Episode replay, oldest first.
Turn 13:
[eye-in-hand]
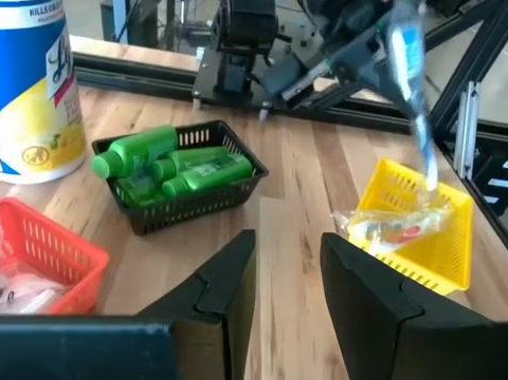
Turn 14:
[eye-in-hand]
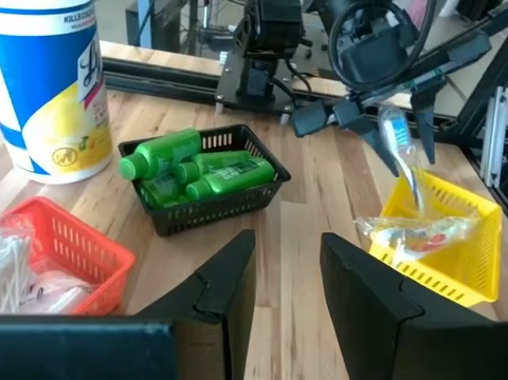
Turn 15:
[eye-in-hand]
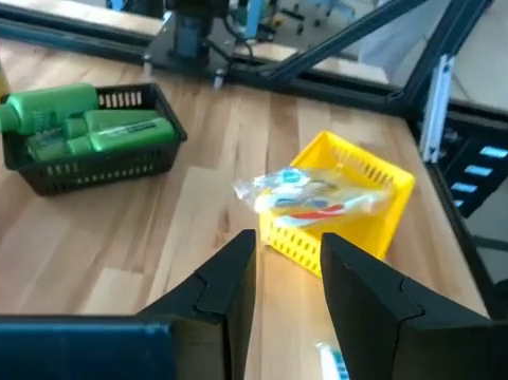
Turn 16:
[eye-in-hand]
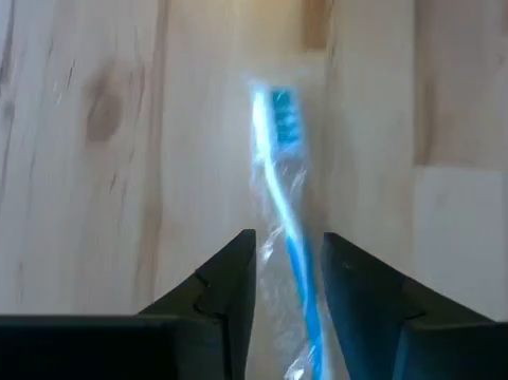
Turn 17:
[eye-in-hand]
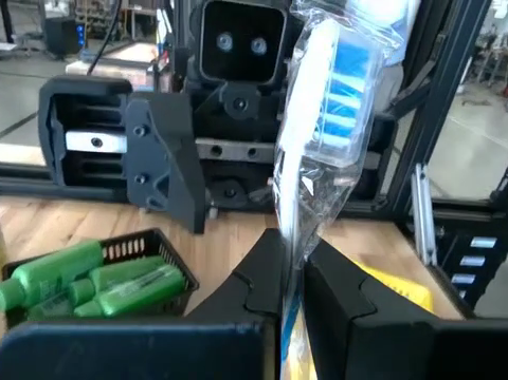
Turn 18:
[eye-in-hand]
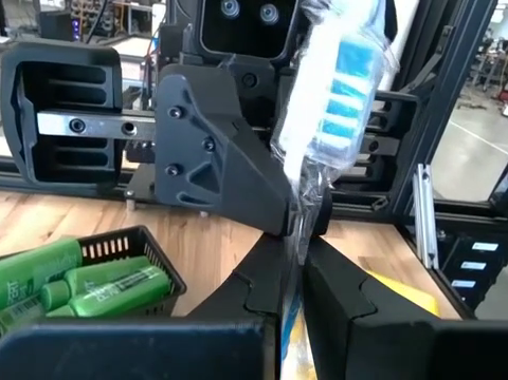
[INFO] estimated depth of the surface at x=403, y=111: 18.3 centimetres
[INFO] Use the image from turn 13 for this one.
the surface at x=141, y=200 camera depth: 34.6 centimetres
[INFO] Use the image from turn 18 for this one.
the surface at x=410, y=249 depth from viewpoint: 50.5 centimetres
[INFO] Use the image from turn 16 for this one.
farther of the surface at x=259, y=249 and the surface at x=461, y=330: The surface at x=259, y=249
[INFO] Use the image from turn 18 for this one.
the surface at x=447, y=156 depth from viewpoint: 317.2 centimetres
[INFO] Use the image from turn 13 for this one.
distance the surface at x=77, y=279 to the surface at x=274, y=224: 20.1 centimetres
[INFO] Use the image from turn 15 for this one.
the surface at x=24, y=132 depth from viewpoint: 31.2 centimetres
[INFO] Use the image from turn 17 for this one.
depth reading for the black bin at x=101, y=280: 32.3 centimetres
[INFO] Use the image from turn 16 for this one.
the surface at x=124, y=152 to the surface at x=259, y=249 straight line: 8.3 centimetres
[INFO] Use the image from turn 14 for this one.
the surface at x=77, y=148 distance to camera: 36.2 centimetres
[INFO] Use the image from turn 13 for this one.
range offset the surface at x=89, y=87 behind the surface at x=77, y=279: 25.1 centimetres
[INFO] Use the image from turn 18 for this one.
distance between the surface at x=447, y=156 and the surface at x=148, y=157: 355.3 centimetres
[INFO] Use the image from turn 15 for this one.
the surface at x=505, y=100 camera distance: 251.6 centimetres
